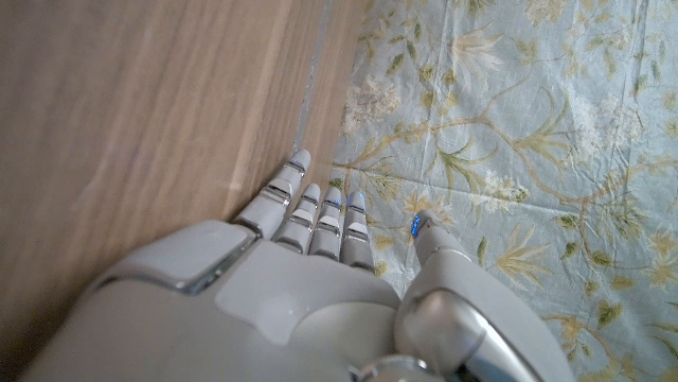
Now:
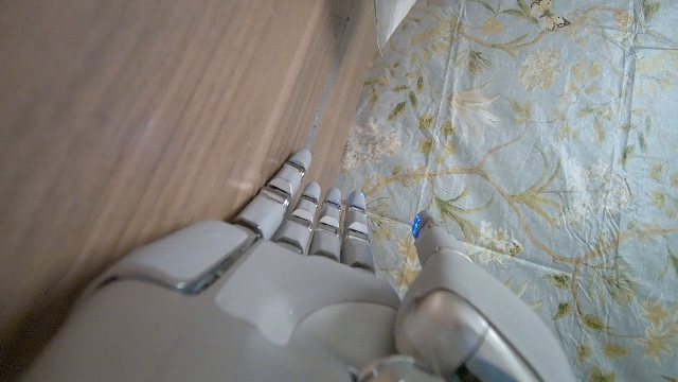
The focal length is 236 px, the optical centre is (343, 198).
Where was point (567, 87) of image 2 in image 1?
[575, 18]
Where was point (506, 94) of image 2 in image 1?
[510, 34]
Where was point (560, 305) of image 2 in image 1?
[568, 244]
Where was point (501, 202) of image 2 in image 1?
[506, 149]
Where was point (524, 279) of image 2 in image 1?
[531, 224]
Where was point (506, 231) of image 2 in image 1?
[512, 178]
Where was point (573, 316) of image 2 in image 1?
[581, 254]
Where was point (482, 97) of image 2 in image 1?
[484, 39]
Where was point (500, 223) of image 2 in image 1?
[505, 170]
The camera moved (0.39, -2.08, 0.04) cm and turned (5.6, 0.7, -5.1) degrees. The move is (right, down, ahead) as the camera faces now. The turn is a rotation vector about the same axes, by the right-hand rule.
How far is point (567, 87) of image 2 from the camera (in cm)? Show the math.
Same point in image 1: (575, 18)
Lens distortion: small, but non-square pixels can throw off triangulation
Depth ≈ 46.2 cm
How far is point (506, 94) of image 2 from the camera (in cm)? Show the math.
Same point in image 1: (510, 34)
Lens distortion: small, but non-square pixels can throw off triangulation
Depth ≈ 47.1 cm
